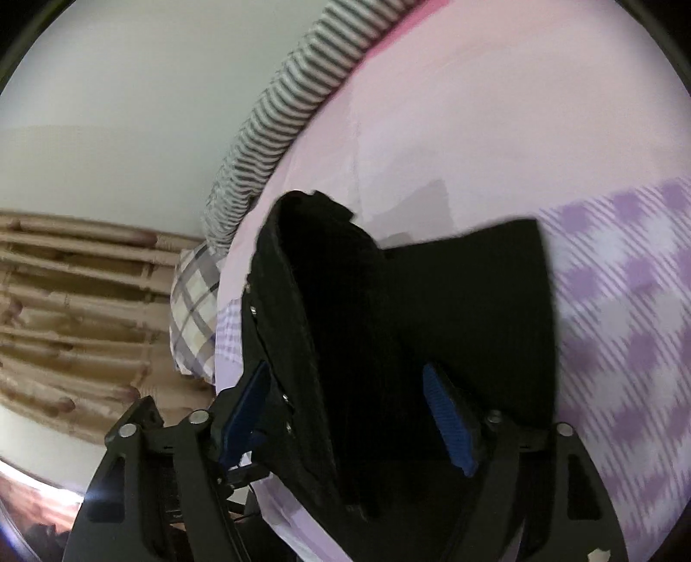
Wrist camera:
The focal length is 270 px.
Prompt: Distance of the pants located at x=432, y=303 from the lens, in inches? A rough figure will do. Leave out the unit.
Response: 5

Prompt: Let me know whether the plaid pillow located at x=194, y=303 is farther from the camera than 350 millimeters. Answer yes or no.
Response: Yes

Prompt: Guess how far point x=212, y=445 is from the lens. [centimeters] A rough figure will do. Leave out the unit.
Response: 6

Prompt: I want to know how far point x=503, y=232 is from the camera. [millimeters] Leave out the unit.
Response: 97

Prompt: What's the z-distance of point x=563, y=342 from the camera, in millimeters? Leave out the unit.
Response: 71

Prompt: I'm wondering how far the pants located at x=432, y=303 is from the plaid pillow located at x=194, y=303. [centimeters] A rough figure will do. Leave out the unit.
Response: 87

